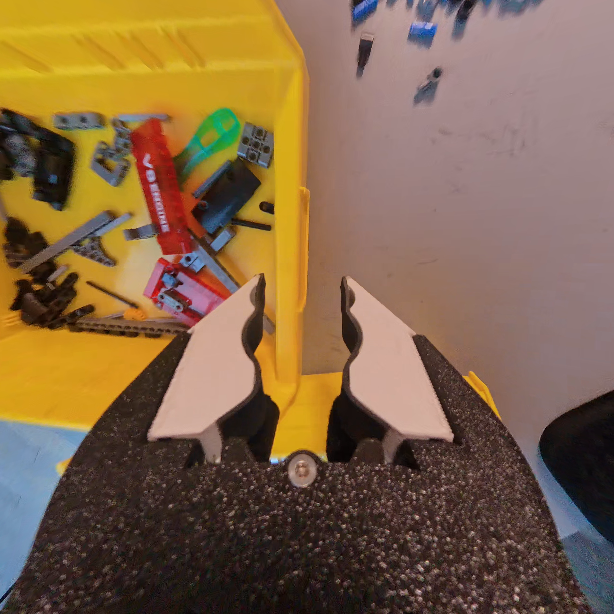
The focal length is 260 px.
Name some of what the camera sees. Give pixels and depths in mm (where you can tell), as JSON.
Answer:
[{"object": "red see-through beam", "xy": [159, 189]}, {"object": "yellow bin", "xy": [292, 199], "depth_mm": 153}]

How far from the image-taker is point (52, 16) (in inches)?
4.44

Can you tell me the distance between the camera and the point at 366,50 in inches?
6.39

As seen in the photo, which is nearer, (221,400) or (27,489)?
(221,400)

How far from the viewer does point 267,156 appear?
0.606 feet

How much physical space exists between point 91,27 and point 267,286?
164 mm

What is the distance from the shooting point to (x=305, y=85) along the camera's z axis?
144 millimetres

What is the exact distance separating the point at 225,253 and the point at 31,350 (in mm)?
194

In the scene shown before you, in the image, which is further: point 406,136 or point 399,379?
point 406,136

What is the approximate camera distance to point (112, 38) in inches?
4.81

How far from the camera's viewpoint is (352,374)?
79 mm

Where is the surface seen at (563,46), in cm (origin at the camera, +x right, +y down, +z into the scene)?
(15.4, -15.6, 15.4)

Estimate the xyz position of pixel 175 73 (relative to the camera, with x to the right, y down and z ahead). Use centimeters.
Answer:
(-7.3, -13.0, 14.3)

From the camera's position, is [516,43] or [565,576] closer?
[565,576]

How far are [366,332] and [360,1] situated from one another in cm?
20.6

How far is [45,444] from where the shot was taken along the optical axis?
1.335m

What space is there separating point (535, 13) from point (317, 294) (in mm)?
217

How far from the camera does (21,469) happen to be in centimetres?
142.7
